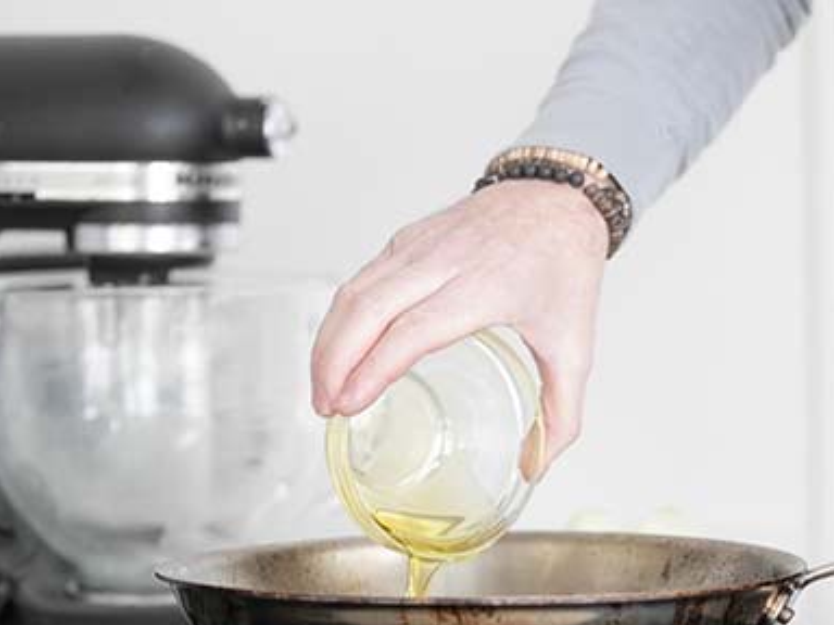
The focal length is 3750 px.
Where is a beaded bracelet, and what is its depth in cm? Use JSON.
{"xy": [570, 176], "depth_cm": 165.7}
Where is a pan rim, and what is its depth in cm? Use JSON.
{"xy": [478, 602], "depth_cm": 140.2}
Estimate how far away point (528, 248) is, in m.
1.574
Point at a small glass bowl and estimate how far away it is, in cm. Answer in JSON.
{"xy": [444, 452], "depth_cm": 160.9}
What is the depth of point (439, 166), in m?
2.702
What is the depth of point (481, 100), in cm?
269.7
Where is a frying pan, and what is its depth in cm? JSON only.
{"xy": [522, 604], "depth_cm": 140.5}
